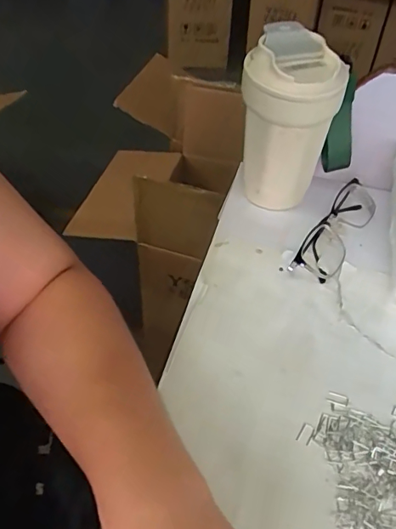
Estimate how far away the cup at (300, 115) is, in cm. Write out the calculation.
Edge pixels: (317, 33), (250, 202)
Actual span ≈ 17.0 cm
Span in the image = √((317 - 250)² + (202 - 33)²) = 182 px
Focal length ≈ 490 px
Distance from the camera = focal length · actual span / span in the image = 490 · 17.0 / 182 = 45.8 cm
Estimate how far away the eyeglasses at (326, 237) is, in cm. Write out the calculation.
Edge pixels: (358, 179), (288, 271)
Actual span ≈ 11.1 cm
Span in the image = √((358 - 288)² + (271 - 179)²) = 116 px
Distance from the camera = focal length · actual span / span in the image = 490 · 11.1 / 116 = 46.9 cm
